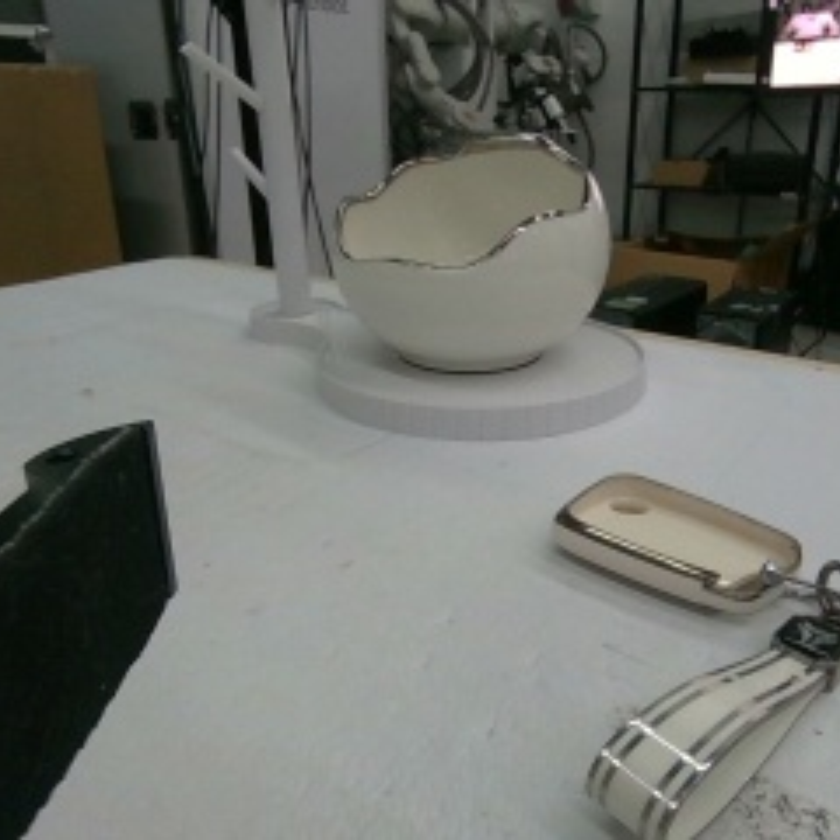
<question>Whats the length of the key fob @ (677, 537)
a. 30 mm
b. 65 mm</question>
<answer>b</answer>
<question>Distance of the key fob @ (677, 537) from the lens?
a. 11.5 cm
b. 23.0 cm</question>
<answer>b</answer>
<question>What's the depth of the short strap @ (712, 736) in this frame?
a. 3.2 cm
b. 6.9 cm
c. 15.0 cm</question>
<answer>c</answer>
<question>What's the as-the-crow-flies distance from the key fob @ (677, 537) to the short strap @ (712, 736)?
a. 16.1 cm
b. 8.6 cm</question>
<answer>b</answer>
